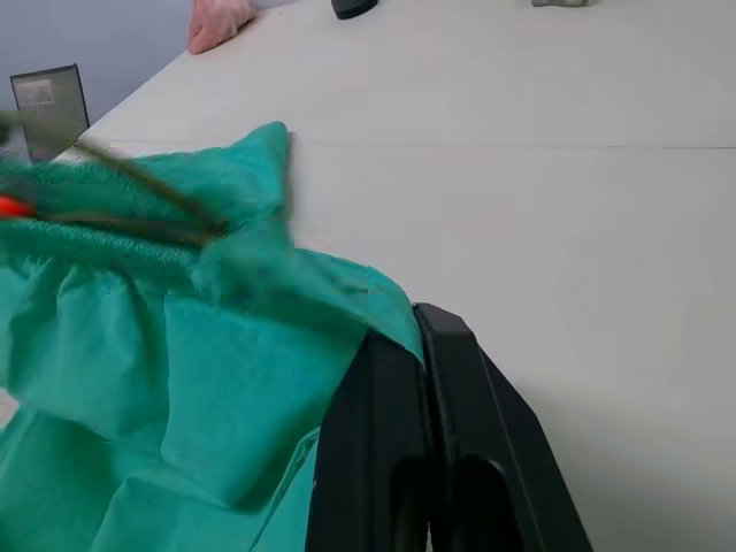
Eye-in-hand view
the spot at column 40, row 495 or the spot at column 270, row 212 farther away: the spot at column 270, row 212
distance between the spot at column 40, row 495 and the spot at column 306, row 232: 197 millimeters
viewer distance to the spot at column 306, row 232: 307 millimeters
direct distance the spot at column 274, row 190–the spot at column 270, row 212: 24 millimeters
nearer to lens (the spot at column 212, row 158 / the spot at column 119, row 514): the spot at column 119, row 514
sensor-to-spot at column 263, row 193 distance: 340 millimeters
